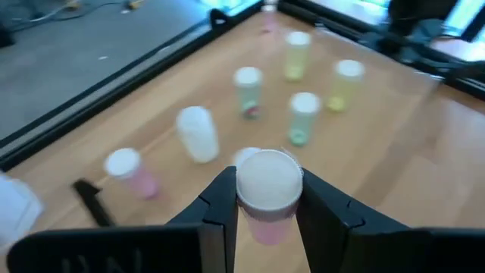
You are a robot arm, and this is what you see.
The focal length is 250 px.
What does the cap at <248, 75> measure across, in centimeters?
3.0 centimeters.
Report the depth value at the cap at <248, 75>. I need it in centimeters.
25.9 centimeters.
